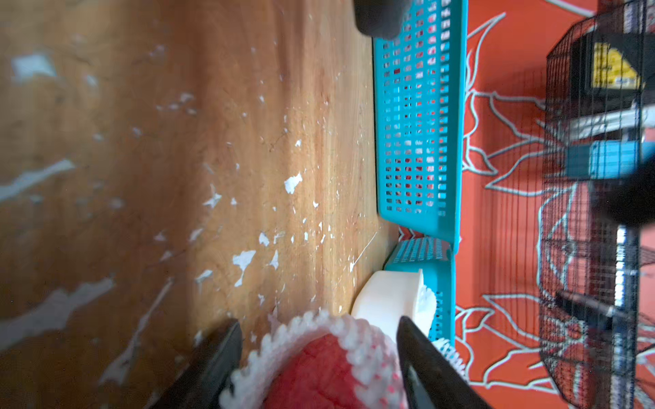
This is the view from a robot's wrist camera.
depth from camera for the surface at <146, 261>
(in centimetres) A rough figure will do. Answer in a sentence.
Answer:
The surface at <146, 261> appears at a camera distance of 7 centimetres.
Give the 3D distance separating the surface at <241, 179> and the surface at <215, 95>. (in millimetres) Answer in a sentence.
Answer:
Measured in 3D, the distance from the surface at <241, 179> to the surface at <215, 95> is 34 millimetres.
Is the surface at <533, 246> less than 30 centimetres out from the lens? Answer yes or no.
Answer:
no
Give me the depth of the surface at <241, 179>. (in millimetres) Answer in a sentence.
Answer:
From the lens, the surface at <241, 179> is about 105 millimetres away.
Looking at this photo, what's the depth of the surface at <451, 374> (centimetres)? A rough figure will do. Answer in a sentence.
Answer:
The distance from the camera to the surface at <451, 374> is 7 centimetres.
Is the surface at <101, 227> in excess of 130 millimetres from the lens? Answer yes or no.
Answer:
no
